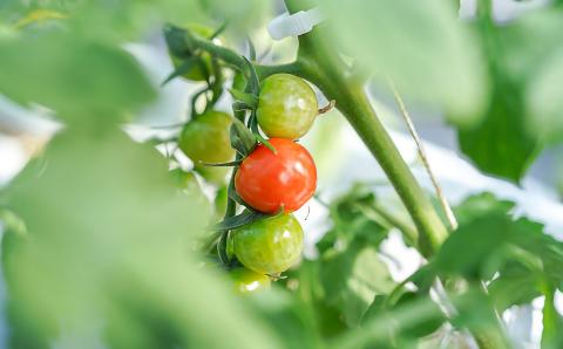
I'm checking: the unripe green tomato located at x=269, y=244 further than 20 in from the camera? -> no
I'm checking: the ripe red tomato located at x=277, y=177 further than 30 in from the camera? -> no
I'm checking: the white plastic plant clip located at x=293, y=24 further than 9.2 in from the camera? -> yes
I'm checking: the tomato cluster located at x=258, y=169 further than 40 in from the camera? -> no
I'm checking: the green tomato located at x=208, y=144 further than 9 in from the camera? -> yes
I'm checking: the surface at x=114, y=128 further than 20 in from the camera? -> no
